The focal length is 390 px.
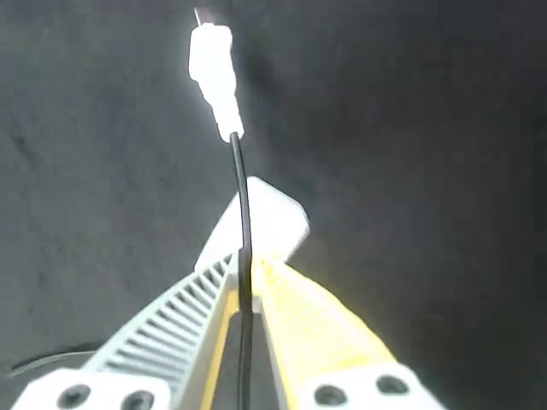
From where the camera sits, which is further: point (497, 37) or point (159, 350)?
point (497, 37)

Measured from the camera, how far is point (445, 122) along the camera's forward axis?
17.0 cm

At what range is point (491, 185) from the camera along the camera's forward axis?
0.176 meters

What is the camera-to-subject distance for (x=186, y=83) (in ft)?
0.558

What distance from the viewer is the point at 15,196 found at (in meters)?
0.189

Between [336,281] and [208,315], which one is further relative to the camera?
[336,281]

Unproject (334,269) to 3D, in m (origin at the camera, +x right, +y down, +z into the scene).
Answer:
(0.035, 0.034, 0.190)

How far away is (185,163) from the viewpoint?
0.180 m

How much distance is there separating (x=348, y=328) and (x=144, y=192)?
12.5 cm

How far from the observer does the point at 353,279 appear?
0.627 ft

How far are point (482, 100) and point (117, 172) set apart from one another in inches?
6.51

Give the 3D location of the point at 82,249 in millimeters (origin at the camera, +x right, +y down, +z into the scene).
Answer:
(-91, 25, 195)

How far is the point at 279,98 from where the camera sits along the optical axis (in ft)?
0.558

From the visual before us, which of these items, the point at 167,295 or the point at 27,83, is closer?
the point at 167,295

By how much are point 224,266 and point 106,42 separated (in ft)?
0.374

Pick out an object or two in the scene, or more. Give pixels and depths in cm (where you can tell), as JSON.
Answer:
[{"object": "black cord", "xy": [241, 192]}, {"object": "black table cloth", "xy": [427, 129], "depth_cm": 17.1}, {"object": "white two-prong plug", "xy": [214, 63], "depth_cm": 13.8}]

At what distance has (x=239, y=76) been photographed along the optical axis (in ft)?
0.552

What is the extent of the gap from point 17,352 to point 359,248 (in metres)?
0.193
